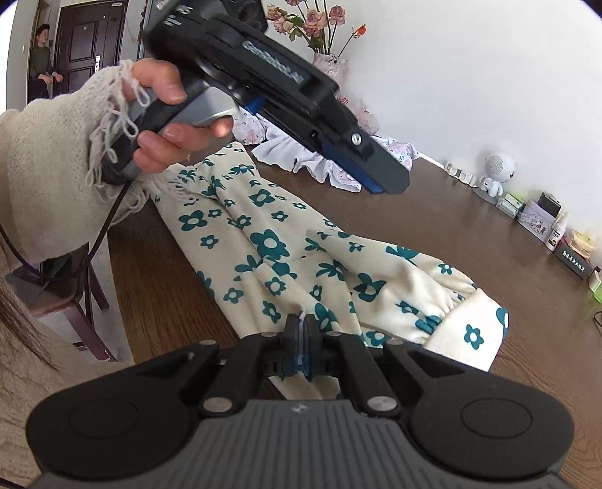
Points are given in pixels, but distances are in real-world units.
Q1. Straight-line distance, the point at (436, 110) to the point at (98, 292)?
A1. Roughly 130.8 cm

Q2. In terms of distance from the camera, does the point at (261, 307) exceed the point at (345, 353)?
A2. Yes

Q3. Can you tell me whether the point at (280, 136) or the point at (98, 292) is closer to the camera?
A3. The point at (280, 136)

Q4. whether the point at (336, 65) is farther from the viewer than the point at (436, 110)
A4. Yes

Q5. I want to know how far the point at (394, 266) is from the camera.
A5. Roughly 17.7 cm

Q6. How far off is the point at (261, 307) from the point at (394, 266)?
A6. Roughly 8.9 cm

